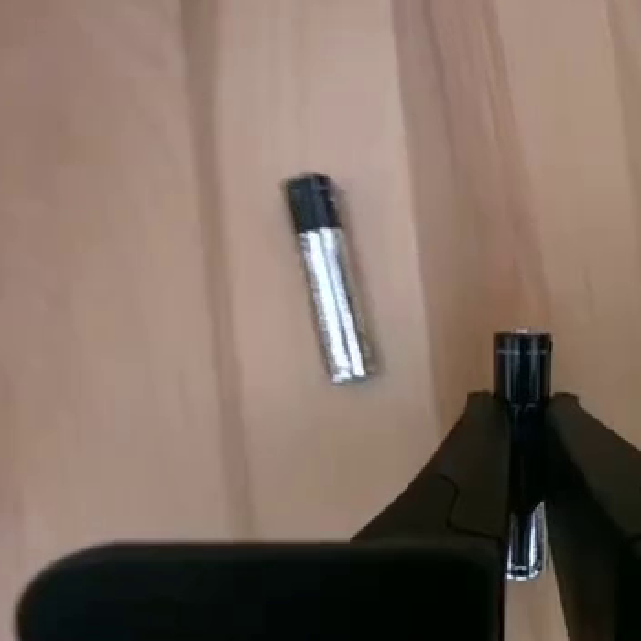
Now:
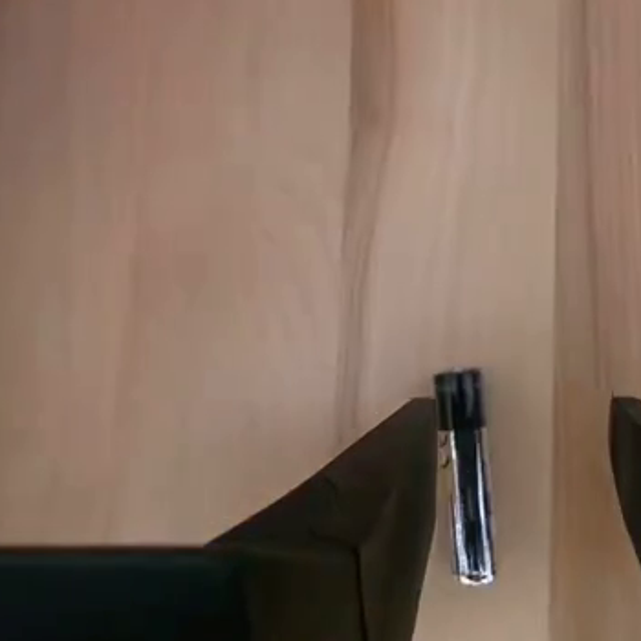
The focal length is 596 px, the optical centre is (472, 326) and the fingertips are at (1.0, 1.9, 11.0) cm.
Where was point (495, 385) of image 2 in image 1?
[347, 189]
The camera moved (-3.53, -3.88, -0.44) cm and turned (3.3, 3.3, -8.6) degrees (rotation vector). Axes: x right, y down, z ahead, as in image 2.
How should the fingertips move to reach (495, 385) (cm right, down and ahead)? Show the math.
Match in image 1: (347, 189)
Lens distortion: small
With the camera's turn undone = (347, 189) rotated by (-3.3, -3.3, 8.6) degrees = (332, 203)
Shift in y = 203 - 385 = -182 px
Pixels from centre = 203 - 326 = -123 px
Depth = (focal length * move down - pixels from centre * move ahead) / shift = (596 * (-3.88) - (-123) * (-0.44)) / (-182) = (-2312.48 - 54.12) / (-182) = -2366.6 / (-182) = 13.0 cm
Right of the camera = (x - centre x) * depth / focal length = (495 - 472) * 13.0 / 596 = 0.5 cm
Down from the camera = (y - centre y) * depth / focal length = (385 - 326) * 13.0 / 596 = 1.3 cm
Offset = (right, down, depth) - fingertips = (0.5, 1.3, 13.0) - (1.0, 1.9, 11.0) = (-0.5, -0.6, 2.0) cm
Between the fingers? no
